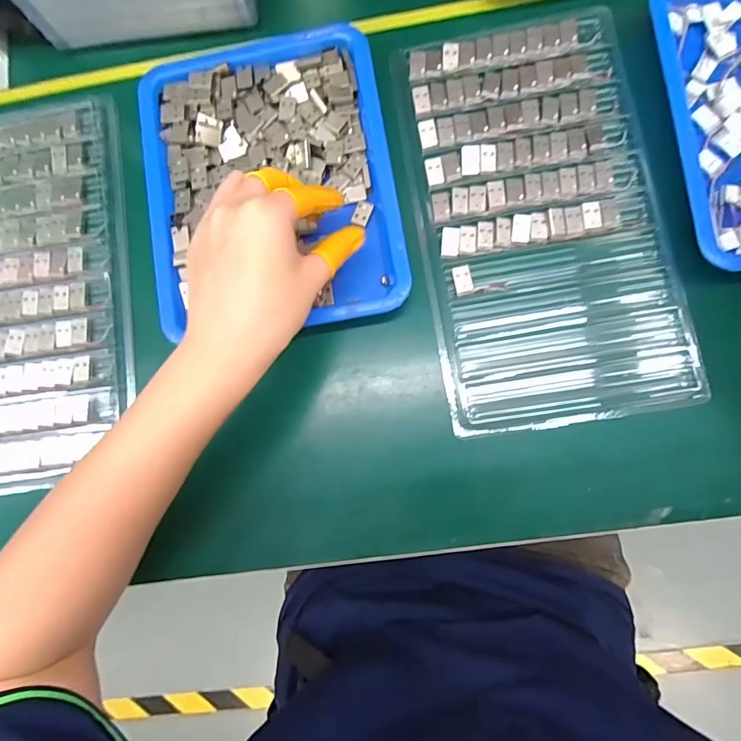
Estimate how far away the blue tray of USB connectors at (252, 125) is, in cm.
32.4
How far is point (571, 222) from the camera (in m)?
0.309
